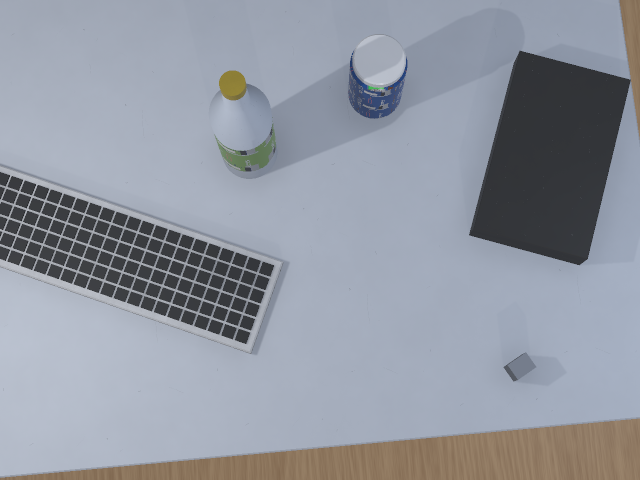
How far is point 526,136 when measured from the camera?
1534mm

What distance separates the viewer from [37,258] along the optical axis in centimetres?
154.7

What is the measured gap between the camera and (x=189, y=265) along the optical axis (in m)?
1.54

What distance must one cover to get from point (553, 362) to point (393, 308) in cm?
22.3

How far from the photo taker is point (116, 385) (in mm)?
1529

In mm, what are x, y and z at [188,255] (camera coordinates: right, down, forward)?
(-176, 21, 1546)

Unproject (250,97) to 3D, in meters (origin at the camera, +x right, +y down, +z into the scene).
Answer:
(-0.082, -0.167, 1.355)

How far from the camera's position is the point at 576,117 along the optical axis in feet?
5.05

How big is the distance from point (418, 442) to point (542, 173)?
0.80m

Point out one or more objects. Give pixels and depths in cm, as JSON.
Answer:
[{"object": "box", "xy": [550, 158], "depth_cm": 152.8}, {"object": "bottle", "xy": [243, 127], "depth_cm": 137.3}]

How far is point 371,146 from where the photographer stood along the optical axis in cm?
158.7

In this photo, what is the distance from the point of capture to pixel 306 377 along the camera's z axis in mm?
1530

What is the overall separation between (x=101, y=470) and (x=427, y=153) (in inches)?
38.28

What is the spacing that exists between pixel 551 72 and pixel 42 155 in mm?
701

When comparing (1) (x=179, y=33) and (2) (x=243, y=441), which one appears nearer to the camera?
(2) (x=243, y=441)

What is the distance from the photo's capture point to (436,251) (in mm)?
1560
